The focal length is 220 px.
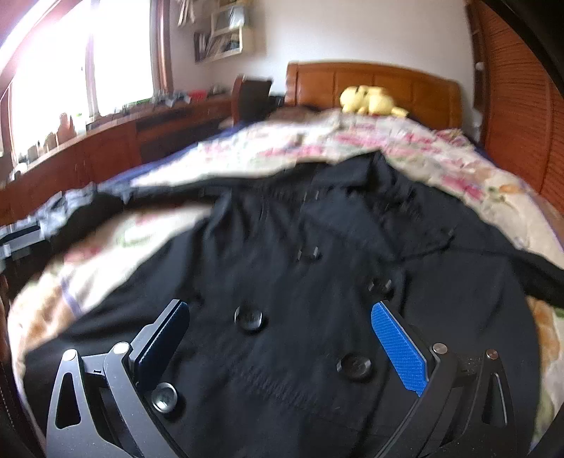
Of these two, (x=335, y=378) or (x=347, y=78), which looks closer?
(x=335, y=378)

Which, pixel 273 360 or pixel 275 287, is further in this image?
pixel 275 287

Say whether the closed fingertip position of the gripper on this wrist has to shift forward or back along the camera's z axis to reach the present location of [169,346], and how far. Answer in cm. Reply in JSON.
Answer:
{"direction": "back", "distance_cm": 4.7}

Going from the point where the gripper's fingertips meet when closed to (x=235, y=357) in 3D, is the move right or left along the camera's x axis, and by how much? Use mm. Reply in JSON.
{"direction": "left", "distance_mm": 37}

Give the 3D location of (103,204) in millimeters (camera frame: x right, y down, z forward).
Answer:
(-395, -79, 370)

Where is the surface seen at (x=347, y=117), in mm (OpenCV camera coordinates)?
(439, -796, 1226)

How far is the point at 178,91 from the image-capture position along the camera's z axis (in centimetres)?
155.4

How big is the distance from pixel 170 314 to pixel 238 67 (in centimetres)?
244.9

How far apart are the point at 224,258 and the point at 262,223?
0.08 metres

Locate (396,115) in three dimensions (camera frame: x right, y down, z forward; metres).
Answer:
(0.783, -0.838, 1.165)

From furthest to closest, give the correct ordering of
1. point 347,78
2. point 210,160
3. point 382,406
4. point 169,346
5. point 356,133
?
point 347,78
point 356,133
point 210,160
point 382,406
point 169,346

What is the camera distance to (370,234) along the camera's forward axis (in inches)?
11.22

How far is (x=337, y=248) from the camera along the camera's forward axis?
27.2cm

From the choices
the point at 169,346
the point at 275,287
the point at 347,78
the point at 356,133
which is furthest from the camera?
the point at 347,78

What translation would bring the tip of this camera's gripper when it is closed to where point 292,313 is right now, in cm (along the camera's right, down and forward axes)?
(1.0, 3.2, 6.6)

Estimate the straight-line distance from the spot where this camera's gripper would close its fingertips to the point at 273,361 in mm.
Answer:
63

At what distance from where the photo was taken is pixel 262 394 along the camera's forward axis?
12.7 cm

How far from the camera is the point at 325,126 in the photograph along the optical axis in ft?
3.54

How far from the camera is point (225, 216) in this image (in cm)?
31.8

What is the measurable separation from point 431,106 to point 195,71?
2180mm

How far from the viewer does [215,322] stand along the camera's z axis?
0.19m

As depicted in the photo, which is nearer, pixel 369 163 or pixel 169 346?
pixel 169 346

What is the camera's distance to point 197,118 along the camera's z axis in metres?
1.43

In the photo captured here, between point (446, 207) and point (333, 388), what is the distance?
363 mm

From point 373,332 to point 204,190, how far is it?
1.193 ft

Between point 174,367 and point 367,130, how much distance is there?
4.238 feet

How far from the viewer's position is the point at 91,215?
34.8 centimetres
